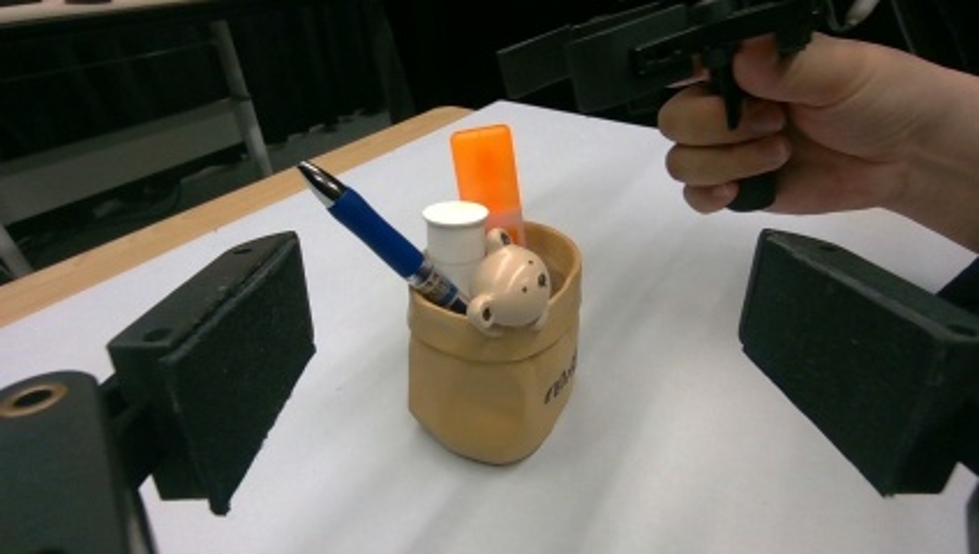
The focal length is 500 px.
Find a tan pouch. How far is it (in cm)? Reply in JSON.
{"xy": [488, 384], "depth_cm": 19.2}
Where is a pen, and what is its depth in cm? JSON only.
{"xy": [347, 206], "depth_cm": 16.8}
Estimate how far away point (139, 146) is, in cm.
152.3
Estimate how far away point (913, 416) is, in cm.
6.4
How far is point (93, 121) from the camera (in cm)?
168.1
